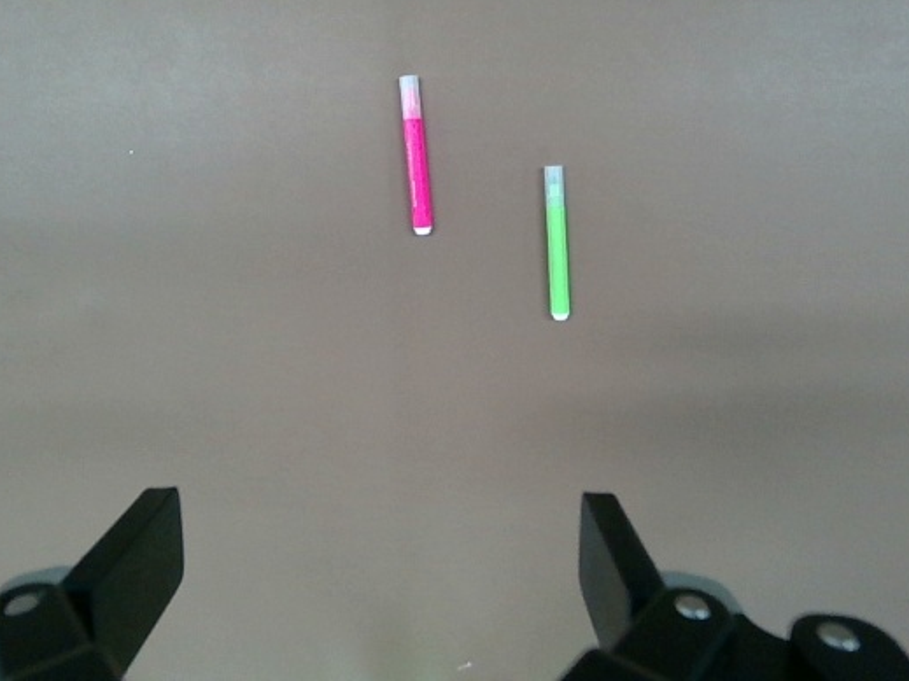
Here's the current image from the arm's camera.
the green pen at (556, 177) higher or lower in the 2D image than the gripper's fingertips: Higher.
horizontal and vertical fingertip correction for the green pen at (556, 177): 12 centimeters to the right; 8 centimeters up.
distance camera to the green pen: 57 centimeters.
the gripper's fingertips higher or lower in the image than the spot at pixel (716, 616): Higher.
